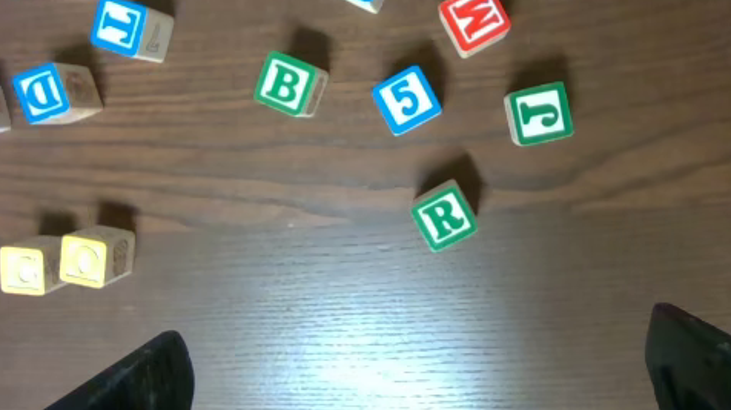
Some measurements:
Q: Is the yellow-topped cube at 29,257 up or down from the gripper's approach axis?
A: down
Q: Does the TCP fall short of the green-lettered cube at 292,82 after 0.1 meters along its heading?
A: yes
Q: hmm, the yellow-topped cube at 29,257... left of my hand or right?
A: left
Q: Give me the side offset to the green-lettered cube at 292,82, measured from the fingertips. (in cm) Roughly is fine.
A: 6 to the left
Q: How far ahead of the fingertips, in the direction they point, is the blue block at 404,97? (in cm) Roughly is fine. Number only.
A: 20
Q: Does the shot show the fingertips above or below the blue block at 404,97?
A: below
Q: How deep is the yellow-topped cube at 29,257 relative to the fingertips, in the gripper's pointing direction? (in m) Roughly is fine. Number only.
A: 0.19
